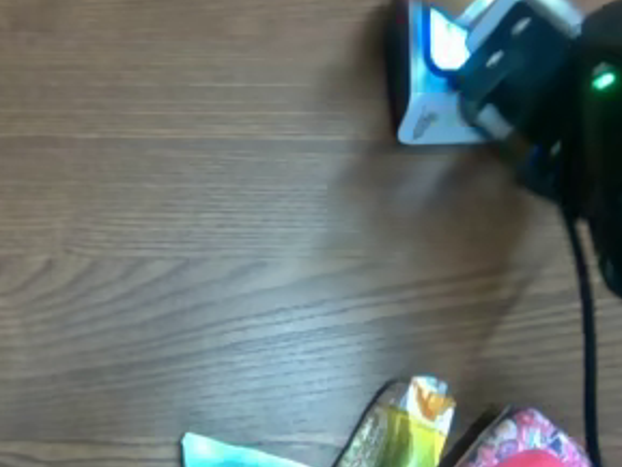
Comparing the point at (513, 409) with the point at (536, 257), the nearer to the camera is the point at (513, 409).
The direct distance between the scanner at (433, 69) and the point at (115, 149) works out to 23 centimetres.
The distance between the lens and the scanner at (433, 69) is 48 centimetres.
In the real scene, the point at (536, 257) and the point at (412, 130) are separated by 13 centimetres, point to point.
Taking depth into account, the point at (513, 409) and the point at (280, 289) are 17 centimetres apart.
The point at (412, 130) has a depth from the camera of 51 centimetres.
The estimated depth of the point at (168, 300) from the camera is 48 centimetres.
